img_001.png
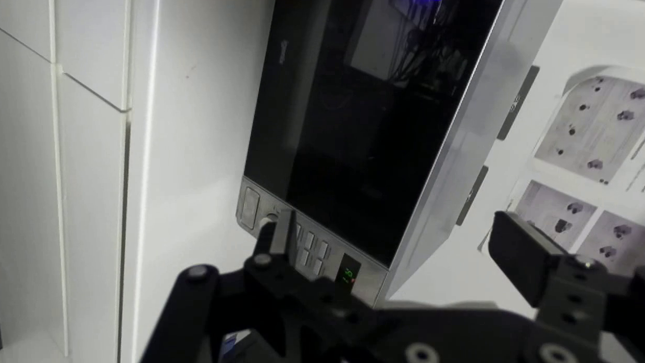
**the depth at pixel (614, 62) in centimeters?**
55.5 cm

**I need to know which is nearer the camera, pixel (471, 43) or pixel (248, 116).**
pixel (471, 43)

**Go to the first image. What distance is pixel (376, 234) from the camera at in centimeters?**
38.5 cm

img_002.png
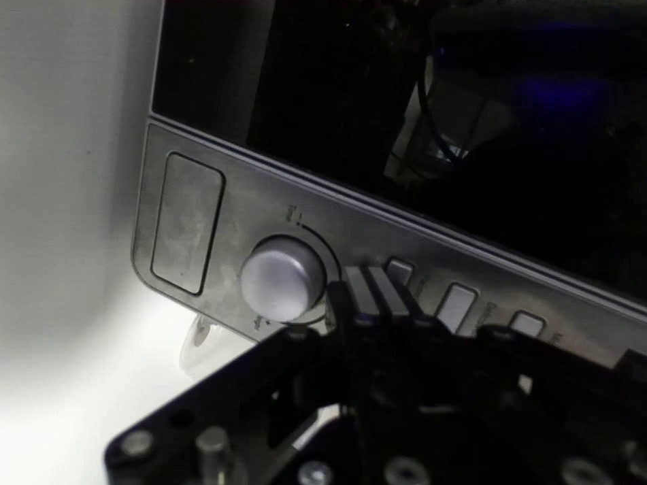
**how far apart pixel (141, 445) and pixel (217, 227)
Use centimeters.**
12.3 cm

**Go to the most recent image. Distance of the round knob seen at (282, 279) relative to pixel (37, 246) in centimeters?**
9.4 cm

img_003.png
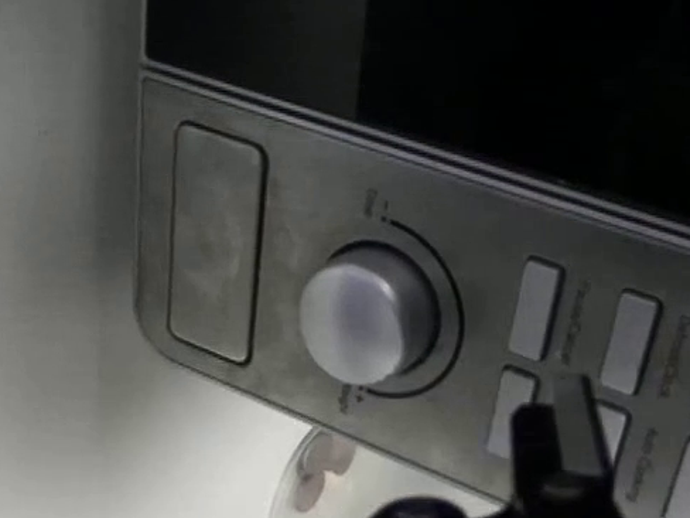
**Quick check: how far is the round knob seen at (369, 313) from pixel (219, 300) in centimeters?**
5.3 cm

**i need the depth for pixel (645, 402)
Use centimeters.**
20.8 cm

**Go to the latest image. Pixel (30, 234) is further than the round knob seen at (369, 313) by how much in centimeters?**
3.6 cm

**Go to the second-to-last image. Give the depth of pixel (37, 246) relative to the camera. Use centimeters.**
18.1 cm

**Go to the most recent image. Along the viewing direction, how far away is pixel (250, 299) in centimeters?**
26.3 cm

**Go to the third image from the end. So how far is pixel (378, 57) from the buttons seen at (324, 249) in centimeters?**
21.5 cm

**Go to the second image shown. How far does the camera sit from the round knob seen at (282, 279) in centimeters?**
18.4 cm

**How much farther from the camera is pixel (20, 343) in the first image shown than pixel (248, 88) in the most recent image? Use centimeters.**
63.8 cm

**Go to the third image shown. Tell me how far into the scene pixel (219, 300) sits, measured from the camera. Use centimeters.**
26.9 cm

